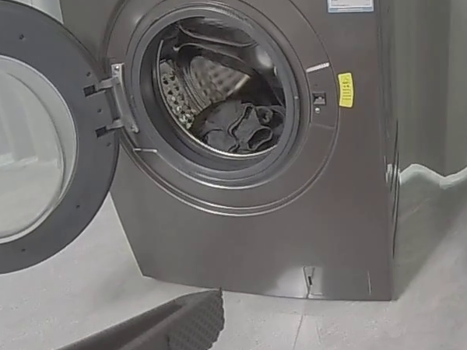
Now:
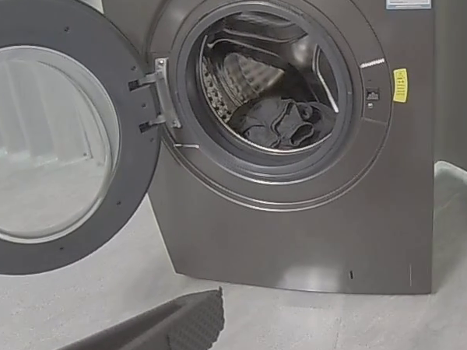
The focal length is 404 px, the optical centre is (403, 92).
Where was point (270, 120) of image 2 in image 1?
[228, 125]
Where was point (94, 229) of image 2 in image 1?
[53, 231]
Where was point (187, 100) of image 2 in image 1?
[143, 105]
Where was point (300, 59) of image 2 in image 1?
[265, 63]
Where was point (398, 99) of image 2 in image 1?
[344, 103]
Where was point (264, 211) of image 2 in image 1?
[220, 215]
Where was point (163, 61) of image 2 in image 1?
[119, 67]
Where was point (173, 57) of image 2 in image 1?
[128, 62]
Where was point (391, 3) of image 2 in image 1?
[333, 6]
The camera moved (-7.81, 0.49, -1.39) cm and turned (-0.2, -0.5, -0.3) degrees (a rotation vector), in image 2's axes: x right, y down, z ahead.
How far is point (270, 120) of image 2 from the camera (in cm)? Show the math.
Match in image 1: (228, 125)
Lens distortion: too large to triangulate
Depth by eye ≈ 79.1 cm
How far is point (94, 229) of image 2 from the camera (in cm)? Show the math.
Match in image 1: (53, 231)
Lens distortion: too large to triangulate
Depth by eye ≈ 56.3 cm
